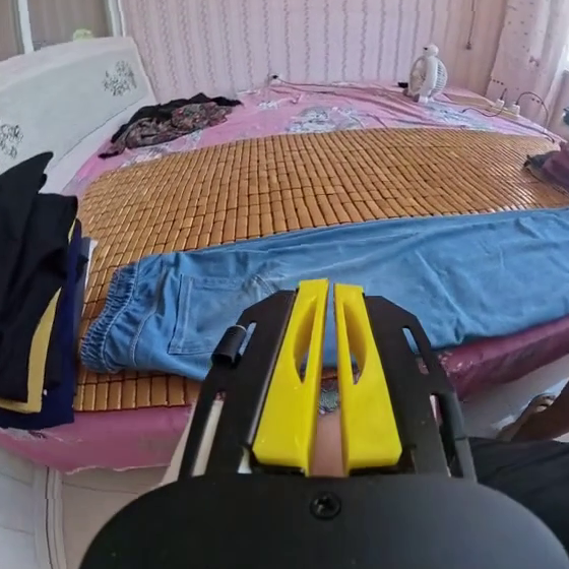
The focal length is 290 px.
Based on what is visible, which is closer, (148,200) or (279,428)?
(279,428)

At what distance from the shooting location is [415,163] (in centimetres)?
73.6

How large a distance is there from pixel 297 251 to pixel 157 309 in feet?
0.81

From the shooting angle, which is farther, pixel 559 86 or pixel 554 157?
pixel 559 86

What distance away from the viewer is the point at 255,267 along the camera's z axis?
48.2 cm

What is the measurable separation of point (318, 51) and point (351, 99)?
0.79 m

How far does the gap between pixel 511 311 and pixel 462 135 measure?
92.1 cm

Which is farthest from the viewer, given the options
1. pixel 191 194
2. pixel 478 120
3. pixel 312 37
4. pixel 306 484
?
pixel 312 37

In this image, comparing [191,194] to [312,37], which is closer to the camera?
[191,194]

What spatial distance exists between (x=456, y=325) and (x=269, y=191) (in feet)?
1.69

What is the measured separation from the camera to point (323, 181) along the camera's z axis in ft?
2.26

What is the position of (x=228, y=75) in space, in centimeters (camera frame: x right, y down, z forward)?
(-47.9, -152.3, 178.5)

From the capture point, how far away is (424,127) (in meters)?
0.97

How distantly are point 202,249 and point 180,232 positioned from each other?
0.11 metres

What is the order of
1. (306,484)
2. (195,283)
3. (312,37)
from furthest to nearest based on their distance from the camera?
(312,37)
(195,283)
(306,484)

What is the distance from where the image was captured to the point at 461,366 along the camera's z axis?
0.35m

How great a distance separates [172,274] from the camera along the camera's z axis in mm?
472

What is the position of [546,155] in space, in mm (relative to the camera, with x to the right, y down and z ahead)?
(854, -441, 628)

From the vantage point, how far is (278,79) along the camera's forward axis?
1.82 metres

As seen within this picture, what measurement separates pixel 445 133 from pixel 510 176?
0.37 meters

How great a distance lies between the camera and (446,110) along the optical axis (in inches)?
45.94

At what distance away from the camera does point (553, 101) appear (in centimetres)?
118.4

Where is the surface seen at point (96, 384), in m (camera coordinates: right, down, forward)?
(-0.299, 0.152, 0.384)
